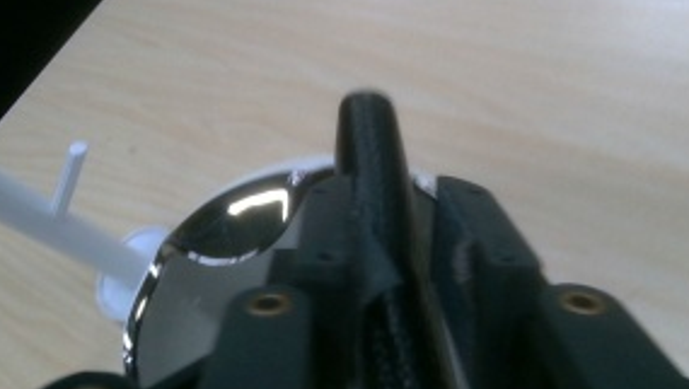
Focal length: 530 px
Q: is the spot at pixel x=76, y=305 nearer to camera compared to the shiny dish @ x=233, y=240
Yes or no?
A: No
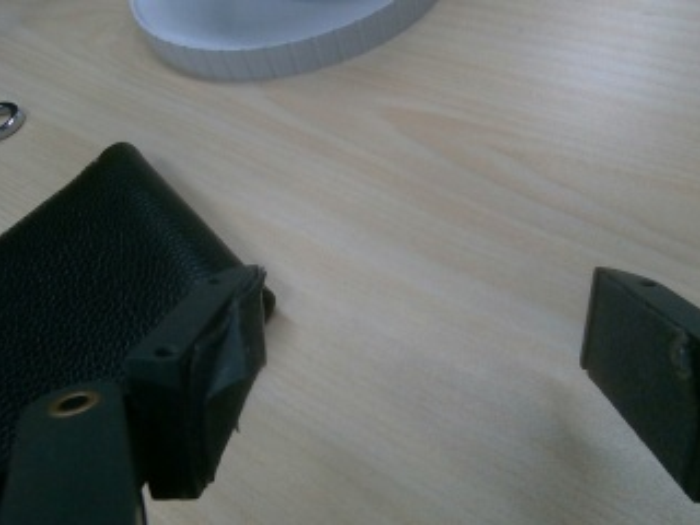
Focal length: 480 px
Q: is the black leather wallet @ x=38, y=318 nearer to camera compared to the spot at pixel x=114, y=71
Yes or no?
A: Yes
